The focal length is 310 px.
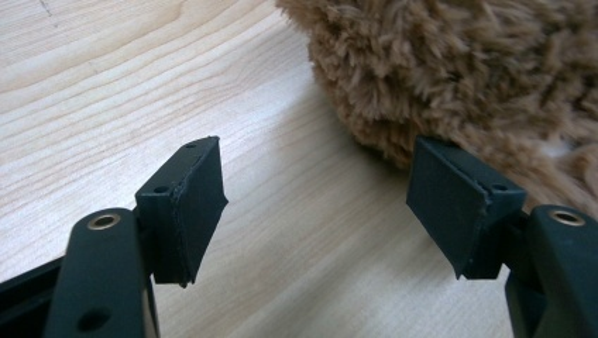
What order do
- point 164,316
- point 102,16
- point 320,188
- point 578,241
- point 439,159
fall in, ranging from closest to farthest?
1. point 578,241
2. point 439,159
3. point 164,316
4. point 320,188
5. point 102,16

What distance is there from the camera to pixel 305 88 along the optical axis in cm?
16.6

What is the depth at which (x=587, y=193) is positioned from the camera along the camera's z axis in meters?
0.086

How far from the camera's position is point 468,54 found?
8.1 centimetres

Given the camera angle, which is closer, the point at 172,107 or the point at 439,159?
the point at 439,159

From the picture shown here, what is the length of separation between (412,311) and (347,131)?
0.086 metres

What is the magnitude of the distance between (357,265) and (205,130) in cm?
9.5

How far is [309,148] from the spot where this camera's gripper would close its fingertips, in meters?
0.042

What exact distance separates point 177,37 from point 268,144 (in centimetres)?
9.1

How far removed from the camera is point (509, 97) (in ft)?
0.280

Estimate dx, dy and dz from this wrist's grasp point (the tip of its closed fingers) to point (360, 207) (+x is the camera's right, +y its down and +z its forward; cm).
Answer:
(2.3, 2.2, 2.9)

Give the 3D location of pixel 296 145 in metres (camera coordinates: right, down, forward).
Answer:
(-0.001, -0.011, 0.149)

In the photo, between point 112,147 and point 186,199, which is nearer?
point 186,199

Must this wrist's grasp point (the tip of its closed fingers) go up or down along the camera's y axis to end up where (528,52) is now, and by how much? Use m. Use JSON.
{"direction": "up", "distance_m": 0.029}

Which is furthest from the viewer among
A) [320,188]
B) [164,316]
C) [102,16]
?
[102,16]

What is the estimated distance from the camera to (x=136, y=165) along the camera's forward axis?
13.9 centimetres

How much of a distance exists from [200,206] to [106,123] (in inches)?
3.72

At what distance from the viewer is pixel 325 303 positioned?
0.118 meters

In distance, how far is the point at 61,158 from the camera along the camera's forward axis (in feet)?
0.455

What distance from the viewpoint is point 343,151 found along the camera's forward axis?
150 millimetres

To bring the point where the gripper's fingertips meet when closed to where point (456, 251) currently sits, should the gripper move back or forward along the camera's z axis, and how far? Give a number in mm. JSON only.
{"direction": "back", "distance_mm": 27}

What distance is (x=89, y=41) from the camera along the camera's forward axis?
0.173 m

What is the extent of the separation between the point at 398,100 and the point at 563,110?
4.4 cm

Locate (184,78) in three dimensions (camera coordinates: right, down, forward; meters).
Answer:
(-0.062, -0.049, 0.164)

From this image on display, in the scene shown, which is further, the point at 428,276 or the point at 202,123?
the point at 202,123

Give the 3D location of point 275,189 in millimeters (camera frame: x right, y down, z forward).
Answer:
(-11, 9, 138)

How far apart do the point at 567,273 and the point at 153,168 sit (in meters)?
0.144
